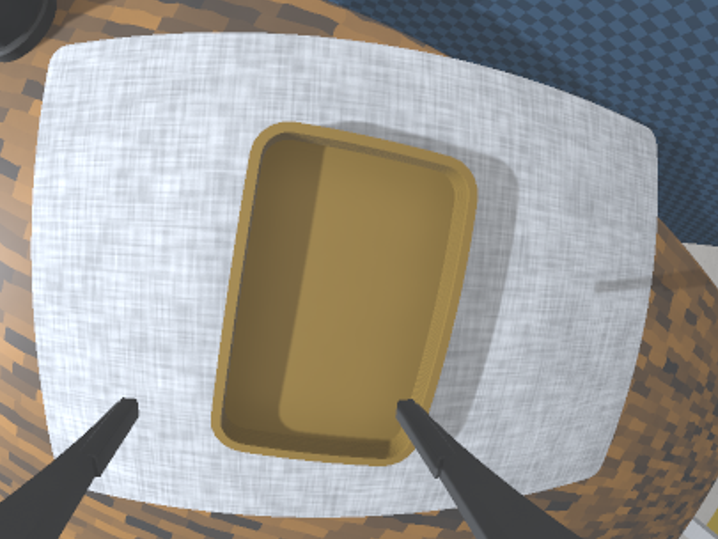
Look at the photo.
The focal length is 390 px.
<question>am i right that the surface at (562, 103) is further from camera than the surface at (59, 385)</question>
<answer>yep</answer>
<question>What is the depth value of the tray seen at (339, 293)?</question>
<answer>I'd say 12 inches.</answer>
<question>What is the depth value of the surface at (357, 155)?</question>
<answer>Around 11 inches.</answer>
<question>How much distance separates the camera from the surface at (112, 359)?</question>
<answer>I'd estimate 10 inches.</answer>
